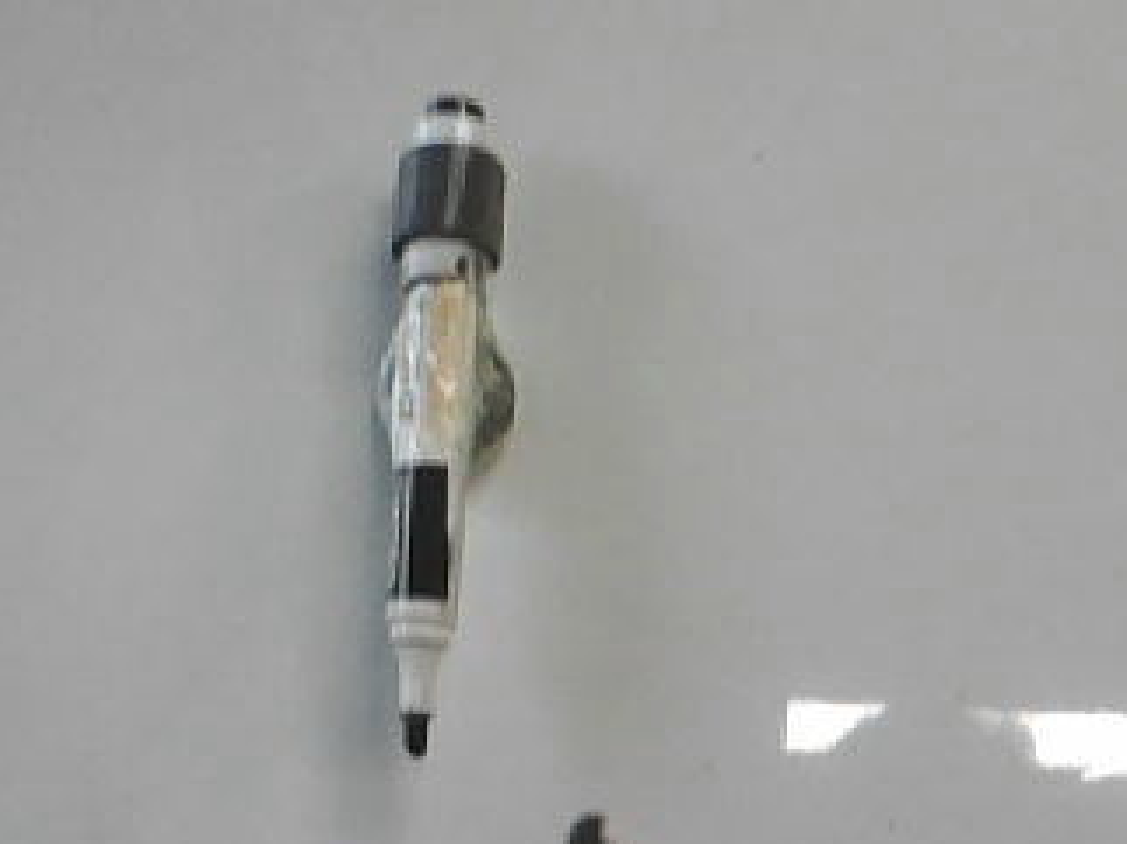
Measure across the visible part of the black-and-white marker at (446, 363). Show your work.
True size ~ 12.0 cm
Edge pixels: (446, 96), (446, 653)
Apparent size = 653 - 96 = 557 px
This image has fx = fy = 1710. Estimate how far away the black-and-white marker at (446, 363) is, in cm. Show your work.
Depth = focal length * true size / apparent size = 1710 * 12.0 / 557 = 36.8 cm
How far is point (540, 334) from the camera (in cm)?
38.5
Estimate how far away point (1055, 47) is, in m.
0.39
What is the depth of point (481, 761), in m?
0.37
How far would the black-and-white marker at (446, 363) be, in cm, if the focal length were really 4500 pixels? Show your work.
Depth = focal length * true size / apparent size = 4500 * 12.0 / 557 = 96.9 cm
